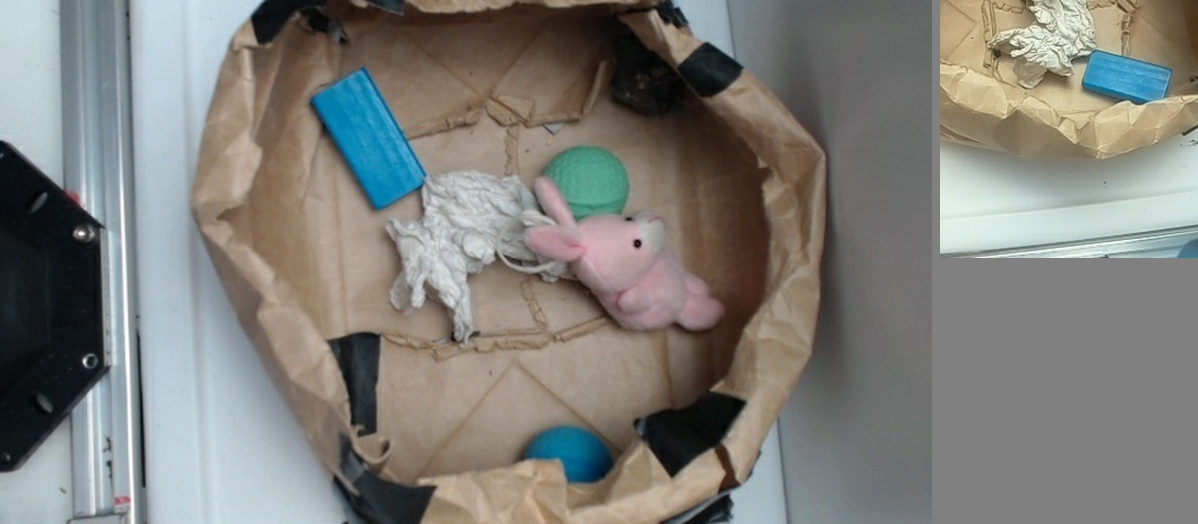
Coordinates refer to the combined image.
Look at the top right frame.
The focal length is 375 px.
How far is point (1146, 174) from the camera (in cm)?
29.1
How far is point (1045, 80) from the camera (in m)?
0.300
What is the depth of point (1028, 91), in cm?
30.0
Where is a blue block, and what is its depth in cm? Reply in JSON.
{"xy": [1128, 76], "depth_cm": 28.0}
